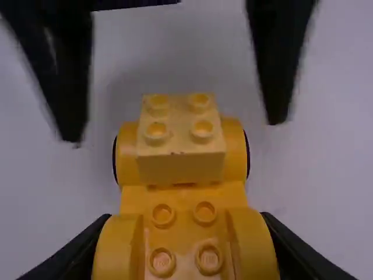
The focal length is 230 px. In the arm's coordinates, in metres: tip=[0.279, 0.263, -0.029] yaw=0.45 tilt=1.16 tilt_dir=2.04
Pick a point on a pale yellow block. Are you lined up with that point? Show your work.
Pale yellow block: at (181, 166)
Spot straight below the gripper: (188, 226)
Error right in the image ≈ -0.002 m
Error up in the image ≈ 0.014 m
Image right, in the arm's axes = (cos(yaw), sin(yaw)) = (cos(0.45), sin(0.45)) = (0.900, 0.435)
Image up, in the arm's axes = (-sin(yaw), cos(yaw)) = (-0.435, 0.900)
Move = error right × image right + error up × image up = -0.002 × (0.900, 0.435) + 0.014 × (-0.435, 0.900) = (-0.008, 0.012) m
Target = tip + move = (0.279, 0.263) + (-0.008, 0.012) = (0.271, 0.275) m
Length of the move = √((-0.008)² + 0.012²) = 0.014 m
Lined up (within 0.02 m)? 0.014 < 0.02, so yes
